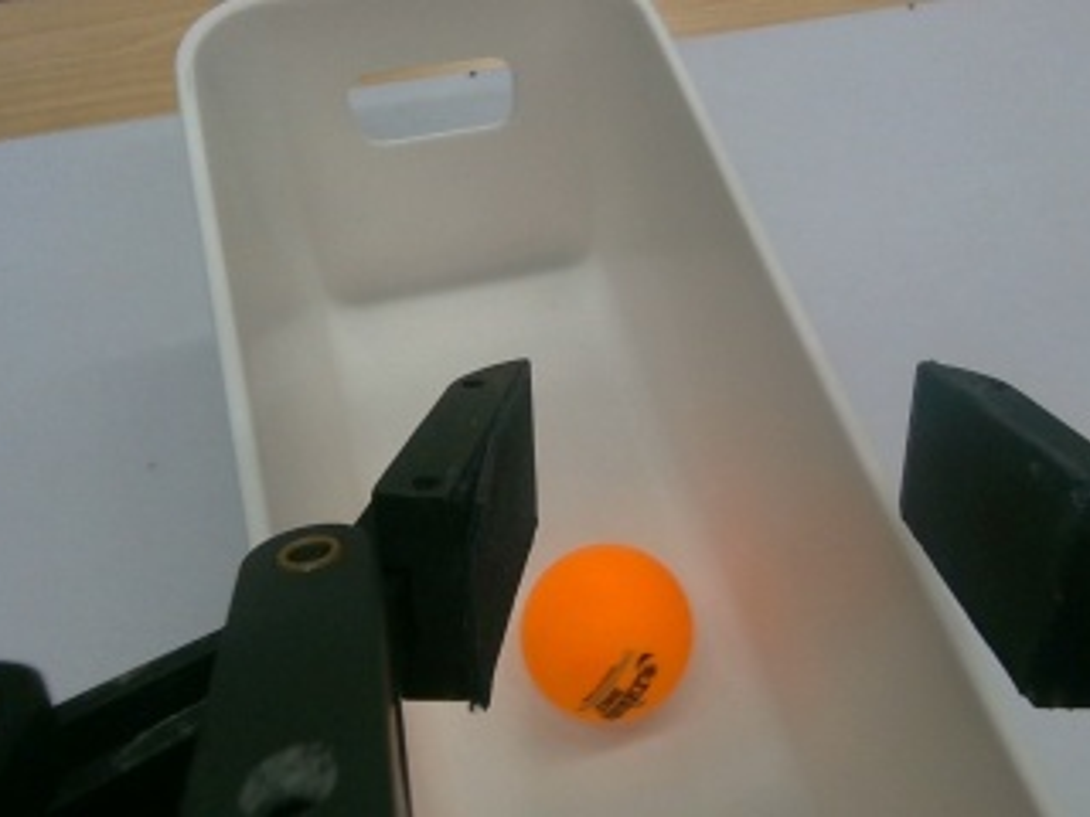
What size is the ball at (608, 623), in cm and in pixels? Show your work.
Physical size ≈ 4.1 cm
Edge pixels: (608, 546), (608, 719)
Size in the image = 719 - 546 = 173 px
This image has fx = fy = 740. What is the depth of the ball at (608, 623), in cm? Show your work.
Distance = focal length × physical size / size in the image = 740 × 4.1 / 173 = 17.5 cm
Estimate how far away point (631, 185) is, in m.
0.202
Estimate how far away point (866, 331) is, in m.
0.256
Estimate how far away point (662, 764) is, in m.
0.189
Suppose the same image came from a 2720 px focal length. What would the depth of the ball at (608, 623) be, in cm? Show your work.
Distance = focal length × physical size / size in the image = 2720 × 4.1 / 173 = 64.5 cm
